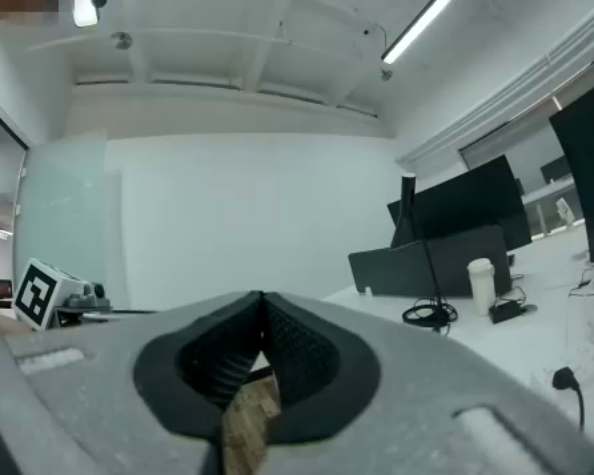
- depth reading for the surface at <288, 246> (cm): 209
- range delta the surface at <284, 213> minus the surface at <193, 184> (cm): 41
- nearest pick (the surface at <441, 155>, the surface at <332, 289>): surface at <332, 289>
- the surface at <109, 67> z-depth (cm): 127
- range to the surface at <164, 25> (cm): 111
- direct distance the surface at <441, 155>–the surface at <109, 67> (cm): 522
